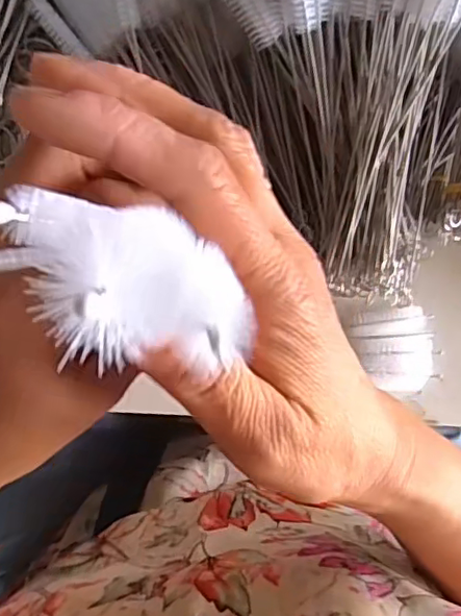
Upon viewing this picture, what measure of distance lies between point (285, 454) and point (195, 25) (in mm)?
287

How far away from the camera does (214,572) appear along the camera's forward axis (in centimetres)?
25.1

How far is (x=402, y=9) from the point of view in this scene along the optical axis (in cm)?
32.2

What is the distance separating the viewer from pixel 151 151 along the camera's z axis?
141 millimetres

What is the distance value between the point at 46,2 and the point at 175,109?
248 millimetres

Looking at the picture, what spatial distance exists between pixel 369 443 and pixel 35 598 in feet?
0.557

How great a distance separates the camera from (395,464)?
19.3 cm

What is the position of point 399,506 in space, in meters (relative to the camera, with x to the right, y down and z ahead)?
(0.057, 0.068, 0.197)

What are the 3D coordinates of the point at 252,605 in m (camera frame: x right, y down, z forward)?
(0.009, 0.120, 0.232)

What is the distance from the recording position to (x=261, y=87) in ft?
1.188

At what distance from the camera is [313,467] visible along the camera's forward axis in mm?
167

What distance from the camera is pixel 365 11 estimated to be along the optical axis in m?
0.326

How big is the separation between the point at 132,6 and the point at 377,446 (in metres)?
0.280

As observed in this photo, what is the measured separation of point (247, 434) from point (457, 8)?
0.276m

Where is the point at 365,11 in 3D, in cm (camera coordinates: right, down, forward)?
(7.1, -15.1, 32.6)

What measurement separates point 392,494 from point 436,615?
0.076 meters

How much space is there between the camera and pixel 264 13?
32.9 centimetres

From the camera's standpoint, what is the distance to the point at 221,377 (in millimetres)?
144
